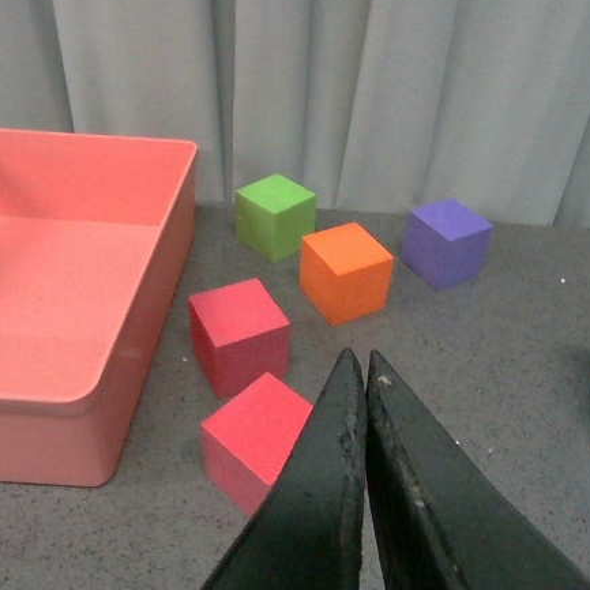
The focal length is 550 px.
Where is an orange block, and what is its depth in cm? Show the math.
Location: (345, 263)
Opposite edges: (332, 229), (361, 315)
Apparent size = sqrt((361 - 332)^2 + (315 - 229)^2) = 91 px
Actual size: about 8.2 cm
Distance = focal length * actual size / apparent size = 550 * 8.2 / 91 = 49.6 cm
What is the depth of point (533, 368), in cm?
46.5
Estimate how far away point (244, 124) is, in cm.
58.9
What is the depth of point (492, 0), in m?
0.521
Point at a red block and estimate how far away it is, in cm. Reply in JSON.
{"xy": [247, 439], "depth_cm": 32.0}
